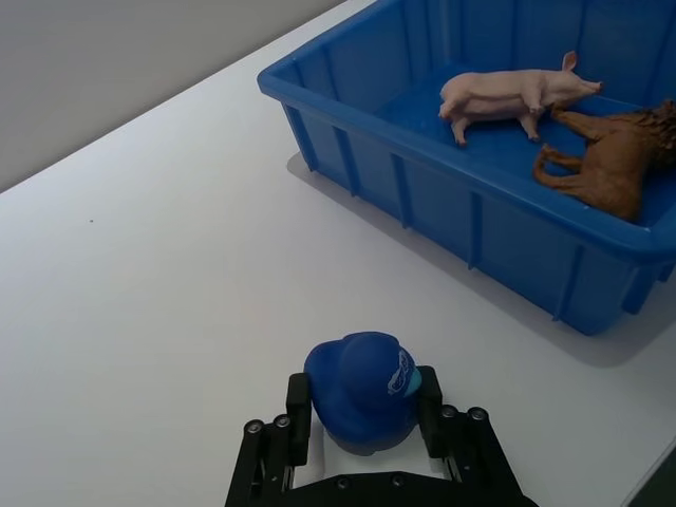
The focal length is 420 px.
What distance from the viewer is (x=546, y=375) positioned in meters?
0.176

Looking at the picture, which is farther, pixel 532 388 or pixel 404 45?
pixel 404 45

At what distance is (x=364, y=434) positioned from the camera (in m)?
0.156

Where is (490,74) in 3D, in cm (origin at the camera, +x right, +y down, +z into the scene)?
(9.4, -10.8, 25.9)

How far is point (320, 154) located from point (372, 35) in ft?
0.294

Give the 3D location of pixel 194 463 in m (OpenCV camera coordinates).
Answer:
(-0.064, 0.096, 0.183)

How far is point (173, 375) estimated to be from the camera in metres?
0.213

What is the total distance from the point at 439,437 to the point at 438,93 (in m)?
0.253

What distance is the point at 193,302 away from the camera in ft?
0.797

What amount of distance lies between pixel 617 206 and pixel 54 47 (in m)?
0.455

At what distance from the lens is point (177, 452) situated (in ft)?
0.615

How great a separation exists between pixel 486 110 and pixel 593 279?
0.485 feet

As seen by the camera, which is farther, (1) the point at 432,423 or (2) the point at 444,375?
(2) the point at 444,375

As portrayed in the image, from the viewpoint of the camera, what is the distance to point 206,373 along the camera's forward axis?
0.211m

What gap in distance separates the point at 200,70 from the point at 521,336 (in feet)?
1.396

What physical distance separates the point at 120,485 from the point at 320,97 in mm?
208

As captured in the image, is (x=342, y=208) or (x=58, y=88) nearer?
(x=342, y=208)

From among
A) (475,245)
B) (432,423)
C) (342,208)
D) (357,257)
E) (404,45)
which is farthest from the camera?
(404,45)

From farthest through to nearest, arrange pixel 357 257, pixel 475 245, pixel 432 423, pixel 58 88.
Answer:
pixel 58 88
pixel 357 257
pixel 475 245
pixel 432 423

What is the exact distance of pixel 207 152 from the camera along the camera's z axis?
0.337m

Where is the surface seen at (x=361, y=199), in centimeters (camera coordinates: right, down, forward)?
(1.4, -3.1, 27.2)

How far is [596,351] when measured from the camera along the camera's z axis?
177mm

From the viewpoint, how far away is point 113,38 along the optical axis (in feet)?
1.292
